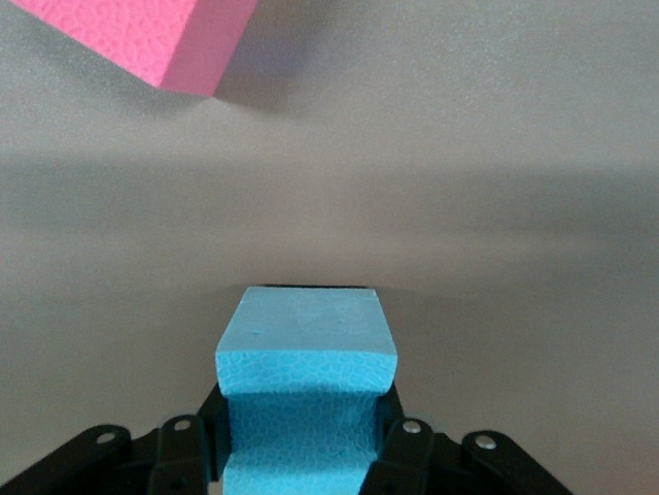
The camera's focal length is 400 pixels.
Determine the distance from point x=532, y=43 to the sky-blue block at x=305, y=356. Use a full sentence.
From point x=532, y=43 to the sky-blue block at x=305, y=356 it is 0.153 meters.
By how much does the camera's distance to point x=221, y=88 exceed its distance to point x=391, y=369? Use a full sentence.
From the camera, point x=221, y=88 is more distant than point x=391, y=369 by 0.031 meters.
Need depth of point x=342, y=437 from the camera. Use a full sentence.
Point x=342, y=437 sits 0.132 meters from the camera.
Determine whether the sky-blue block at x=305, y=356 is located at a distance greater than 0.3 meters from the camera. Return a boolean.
False
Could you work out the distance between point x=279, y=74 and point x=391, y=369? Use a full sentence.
The distance of point x=279, y=74 from point x=391, y=369 is about 0.121 meters.
